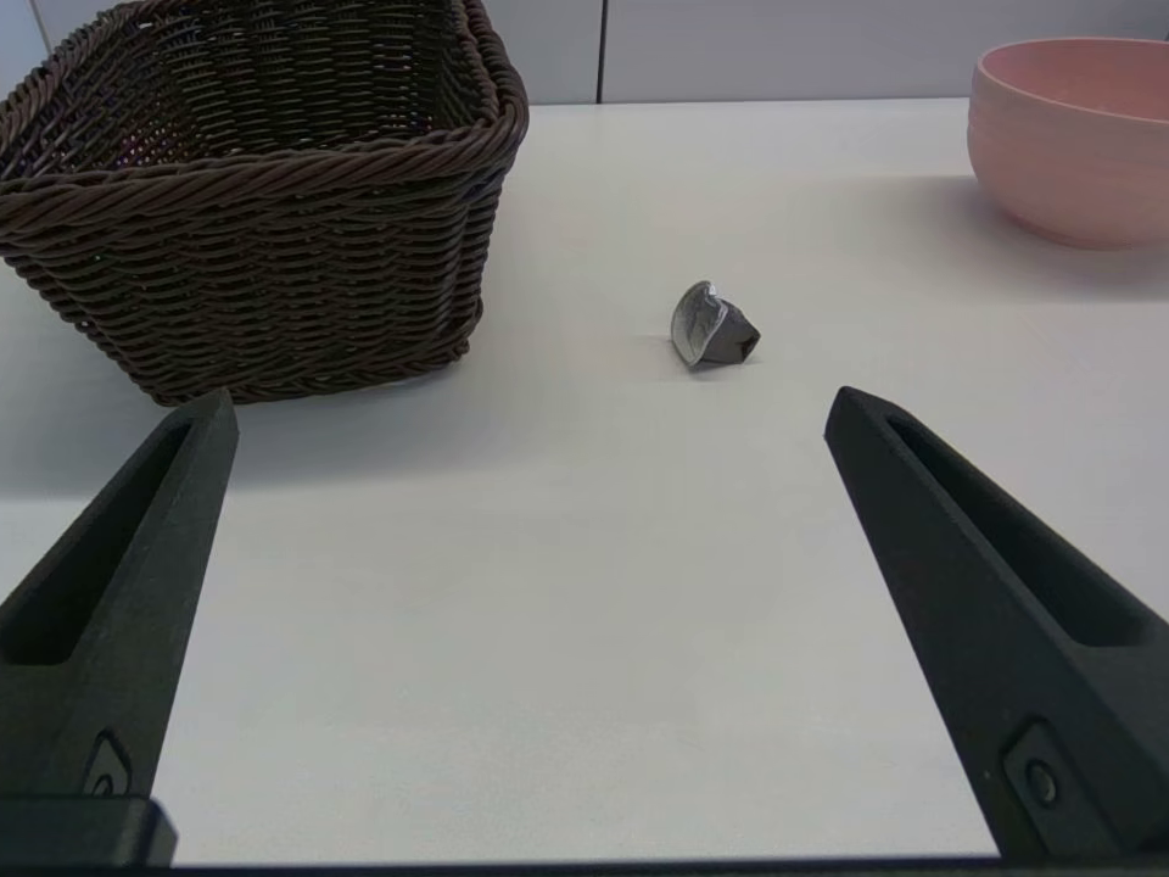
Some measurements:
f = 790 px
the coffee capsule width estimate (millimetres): 35
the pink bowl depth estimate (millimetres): 337
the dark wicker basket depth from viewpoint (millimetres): 237
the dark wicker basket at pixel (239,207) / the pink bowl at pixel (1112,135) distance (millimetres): 366
